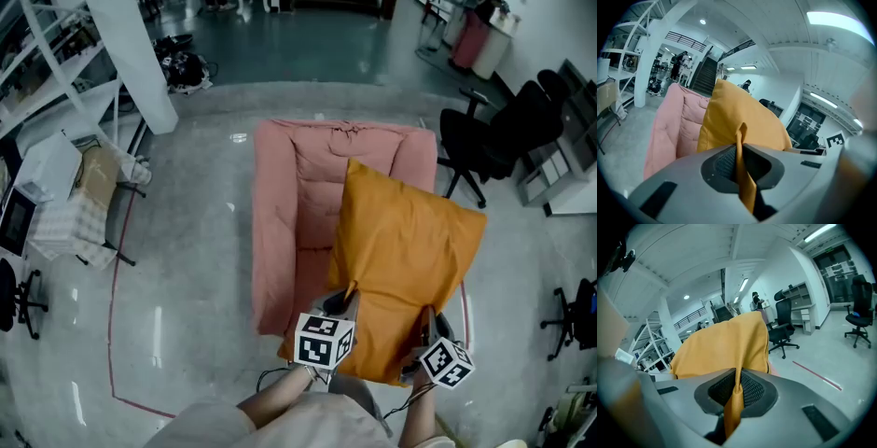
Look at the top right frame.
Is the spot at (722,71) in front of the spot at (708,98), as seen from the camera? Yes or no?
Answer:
no
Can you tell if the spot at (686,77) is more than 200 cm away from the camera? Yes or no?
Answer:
yes
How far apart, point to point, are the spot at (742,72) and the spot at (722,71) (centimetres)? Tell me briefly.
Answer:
Looks like 132 cm.
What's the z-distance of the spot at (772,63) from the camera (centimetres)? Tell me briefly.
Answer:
It's 220 cm away.
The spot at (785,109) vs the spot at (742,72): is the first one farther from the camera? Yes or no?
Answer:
no
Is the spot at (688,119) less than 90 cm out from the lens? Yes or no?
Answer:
yes
